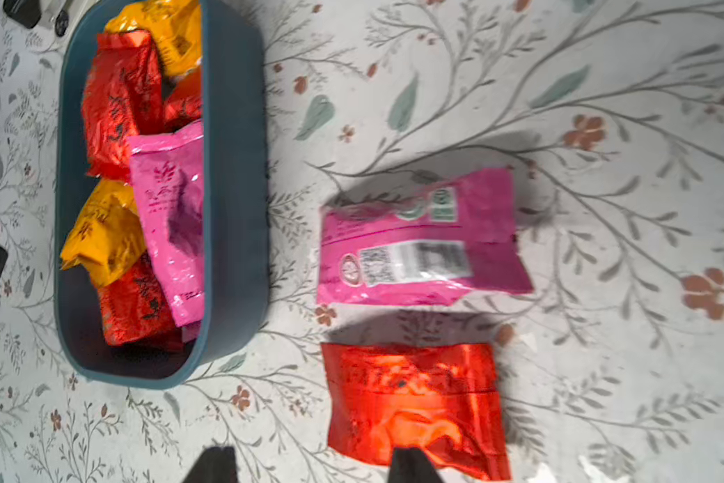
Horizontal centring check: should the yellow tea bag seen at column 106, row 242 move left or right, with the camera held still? right
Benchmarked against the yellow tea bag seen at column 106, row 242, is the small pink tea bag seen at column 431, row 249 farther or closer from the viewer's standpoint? closer
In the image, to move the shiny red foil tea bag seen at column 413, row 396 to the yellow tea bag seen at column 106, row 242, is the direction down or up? up
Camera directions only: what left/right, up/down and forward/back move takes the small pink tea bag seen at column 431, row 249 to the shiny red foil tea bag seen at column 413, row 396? left: 0.2 cm; down: 6.7 cm; forward: 2.7 cm
